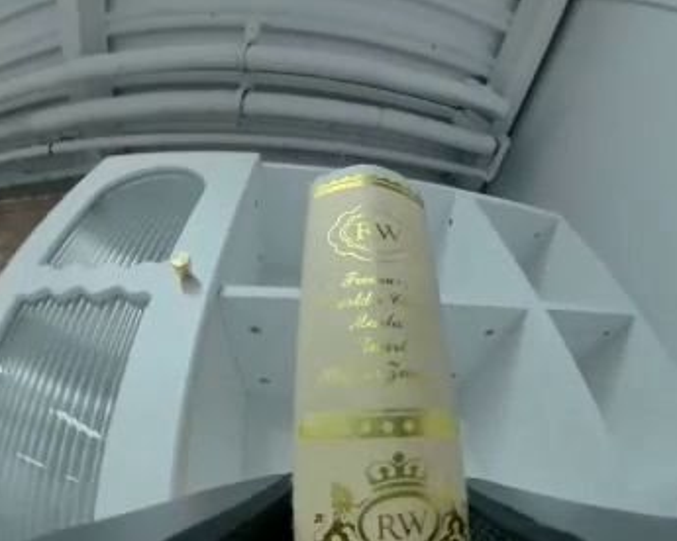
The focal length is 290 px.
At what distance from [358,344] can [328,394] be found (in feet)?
0.055

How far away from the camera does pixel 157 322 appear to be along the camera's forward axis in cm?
24.1

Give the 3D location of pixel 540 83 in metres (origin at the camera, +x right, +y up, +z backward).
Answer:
(0.828, 0.856, -1.038)

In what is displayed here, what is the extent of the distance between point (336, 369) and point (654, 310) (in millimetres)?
924

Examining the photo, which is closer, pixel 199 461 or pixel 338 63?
pixel 199 461

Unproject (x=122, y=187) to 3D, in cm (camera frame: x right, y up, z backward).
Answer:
(-34.0, 14.1, -42.9)

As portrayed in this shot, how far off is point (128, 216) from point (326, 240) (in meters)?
0.388

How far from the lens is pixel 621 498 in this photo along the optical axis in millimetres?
159

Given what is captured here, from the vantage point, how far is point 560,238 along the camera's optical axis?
0.590 metres

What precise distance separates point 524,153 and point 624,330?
3.286 ft

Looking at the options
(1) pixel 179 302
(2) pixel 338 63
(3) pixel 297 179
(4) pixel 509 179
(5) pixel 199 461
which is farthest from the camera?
(4) pixel 509 179

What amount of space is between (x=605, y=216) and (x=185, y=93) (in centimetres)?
142.5

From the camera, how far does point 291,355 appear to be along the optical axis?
37.1 centimetres

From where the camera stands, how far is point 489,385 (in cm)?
40.4

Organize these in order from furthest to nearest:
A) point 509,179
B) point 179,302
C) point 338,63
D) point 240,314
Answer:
point 509,179, point 338,63, point 240,314, point 179,302

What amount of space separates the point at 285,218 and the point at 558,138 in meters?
1.078

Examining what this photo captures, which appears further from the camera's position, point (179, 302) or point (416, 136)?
point (416, 136)

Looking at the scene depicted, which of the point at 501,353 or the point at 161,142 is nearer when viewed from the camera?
the point at 501,353

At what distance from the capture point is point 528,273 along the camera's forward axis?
672mm

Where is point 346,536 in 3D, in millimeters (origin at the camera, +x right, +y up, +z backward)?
(0, -65, -56)

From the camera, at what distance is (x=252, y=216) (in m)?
0.488

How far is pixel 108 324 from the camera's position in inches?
9.59

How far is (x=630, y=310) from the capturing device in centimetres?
38.8
